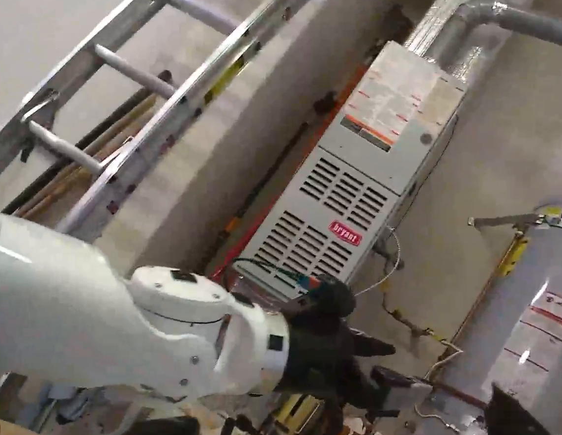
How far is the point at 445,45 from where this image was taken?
1824 mm

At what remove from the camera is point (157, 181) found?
168.7cm

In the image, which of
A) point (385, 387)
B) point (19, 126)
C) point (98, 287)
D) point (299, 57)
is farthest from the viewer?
point (299, 57)

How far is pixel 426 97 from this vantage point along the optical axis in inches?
67.33

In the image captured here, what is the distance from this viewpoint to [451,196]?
2.406m

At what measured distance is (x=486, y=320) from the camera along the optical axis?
69.89 inches

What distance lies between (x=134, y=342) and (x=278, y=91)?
5.538ft

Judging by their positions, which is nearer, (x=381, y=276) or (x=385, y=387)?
(x=385, y=387)

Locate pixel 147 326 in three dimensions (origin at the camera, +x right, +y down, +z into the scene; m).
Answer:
(-0.091, 0.070, 0.321)

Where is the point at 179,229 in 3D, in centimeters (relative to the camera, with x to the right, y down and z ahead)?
(-37.2, 3.2, 178.2)

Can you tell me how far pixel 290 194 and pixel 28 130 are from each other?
81.3 centimetres

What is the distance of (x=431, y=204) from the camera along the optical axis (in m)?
2.403

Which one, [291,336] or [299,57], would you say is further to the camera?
[299,57]

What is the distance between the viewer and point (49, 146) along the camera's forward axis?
4.613 ft

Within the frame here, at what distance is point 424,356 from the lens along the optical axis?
2.188 meters

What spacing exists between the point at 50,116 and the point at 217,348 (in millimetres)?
1320

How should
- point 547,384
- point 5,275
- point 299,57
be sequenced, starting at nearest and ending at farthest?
point 5,275 < point 547,384 < point 299,57

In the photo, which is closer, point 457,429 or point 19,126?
point 19,126

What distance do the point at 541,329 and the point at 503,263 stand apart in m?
0.384

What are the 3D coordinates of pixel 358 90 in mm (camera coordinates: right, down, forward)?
(269, -464, 1743)

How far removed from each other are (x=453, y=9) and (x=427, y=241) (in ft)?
3.450

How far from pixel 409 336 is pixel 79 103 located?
1.708 m

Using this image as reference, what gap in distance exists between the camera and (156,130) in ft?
4.469
